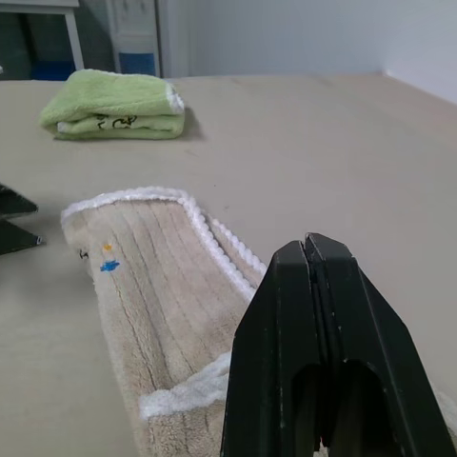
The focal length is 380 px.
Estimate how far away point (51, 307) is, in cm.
23.7
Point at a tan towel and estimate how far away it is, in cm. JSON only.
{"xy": [176, 280], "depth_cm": 25.5}
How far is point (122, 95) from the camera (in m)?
0.467
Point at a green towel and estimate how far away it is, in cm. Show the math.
Location: (98, 104)
Edges: (48, 104), (183, 104)
Size in the image = 183 - 48 = 135 px
Physical size ≈ 15.6 cm
Distance = focal length * physical size / size in the image = 380 * 15.6 / 135 = 43.9 cm
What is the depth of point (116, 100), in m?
0.454
